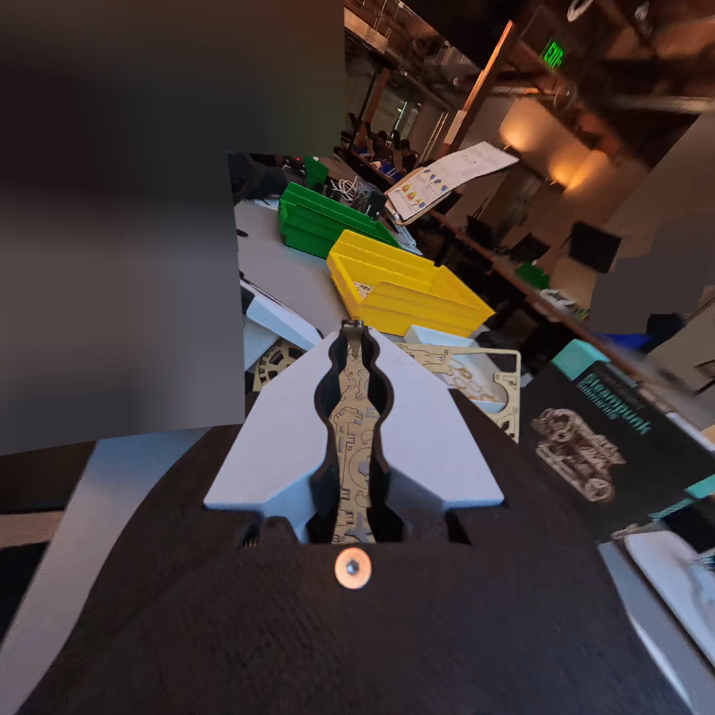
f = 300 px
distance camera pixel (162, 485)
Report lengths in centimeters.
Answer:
6.8 cm
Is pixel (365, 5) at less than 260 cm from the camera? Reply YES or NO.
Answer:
NO
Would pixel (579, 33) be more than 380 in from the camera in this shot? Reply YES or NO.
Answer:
NO
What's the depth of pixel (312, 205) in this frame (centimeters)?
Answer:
84.8 cm
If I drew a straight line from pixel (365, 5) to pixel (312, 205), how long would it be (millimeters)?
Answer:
6761 mm
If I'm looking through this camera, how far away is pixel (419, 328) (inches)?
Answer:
22.7 in
